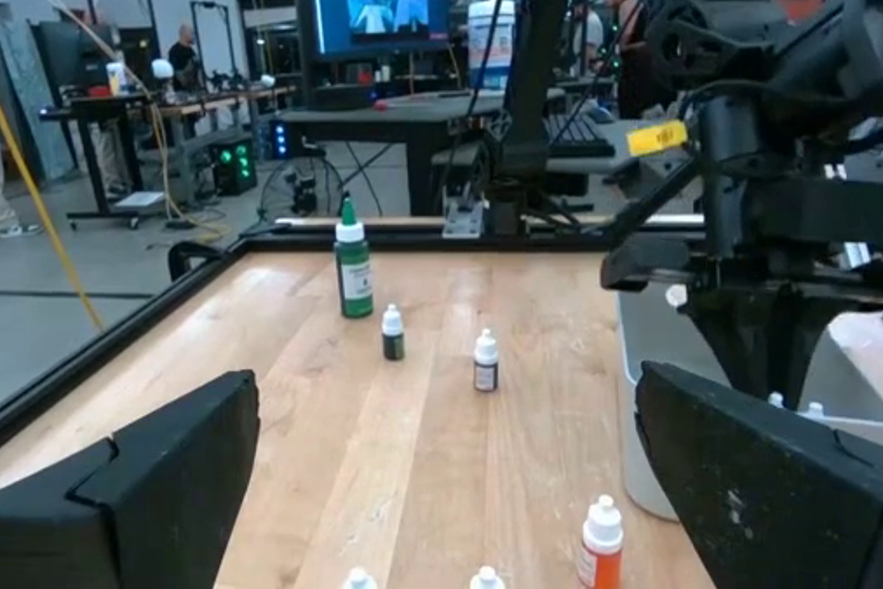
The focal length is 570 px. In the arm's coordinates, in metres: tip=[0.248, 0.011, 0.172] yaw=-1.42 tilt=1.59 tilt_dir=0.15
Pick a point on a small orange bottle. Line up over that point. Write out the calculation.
Small orange bottle: at (601, 546)
Spot straight below the gripper: below the image
Offset right in the image ≈ 0.080 m
Offset up in the image ≈ 0.108 m
Image right, in the arm's axes = (cos(yaw), sin(yaw)) = (cos(-1.42), sin(-1.42)) = (0.150, -0.989)
Image up, in the arm's axes = (-sin(yaw), cos(yaw)) = (0.989, 0.150)
Move = offset right × image right + offset up × image up = 0.080 × (0.150, -0.989) + 0.108 × (0.989, 0.150) = (0.119, -0.063) m
New position = tip + move = (0.248, 0.011) + (0.119, -0.063) = (0.367, -0.052) m
Distance to move = √(0.119² + (-0.063)²) = 0.135 m
Lined up before the move (within 0.02 m)? 0.135 ≥ 0.02, so no
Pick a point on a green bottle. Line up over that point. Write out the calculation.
Green bottle: at (354, 255)
Spot straight below the gripper: below the image
Offset right in the image ≈ -0.055 m
Offset up in the image ≈ 0.432 m
Image right, in the arm's axes = (cos(yaw), sin(yaw)) = (cos(-1.42), sin(-1.42)) = (0.150, -0.989)
Image up, in the arm's axes = (-sin(yaw), cos(yaw)) = (0.989, 0.150)
Move = offset right × image right + offset up × image up = -0.055 × (0.150, -0.989) + 0.432 × (0.989, 0.150) = (0.419, 0.119) m
New position = tip + move = (0.248, 0.011) + (0.419, 0.119) = (0.667, 0.130) m
Distance to move = √(0.419² + 0.119²) = 0.436 m
Lined up before the move (within 0.02 m)? 0.436 ≥ 0.02, so no
